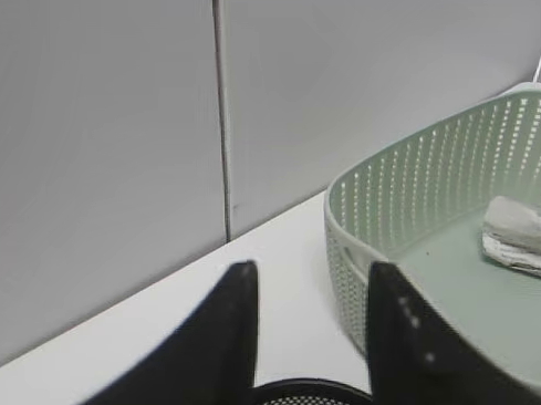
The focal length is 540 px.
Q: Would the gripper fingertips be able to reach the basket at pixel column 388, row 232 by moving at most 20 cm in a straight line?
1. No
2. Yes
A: 1. No
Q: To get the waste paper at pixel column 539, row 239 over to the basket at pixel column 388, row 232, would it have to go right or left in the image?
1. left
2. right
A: 1. left
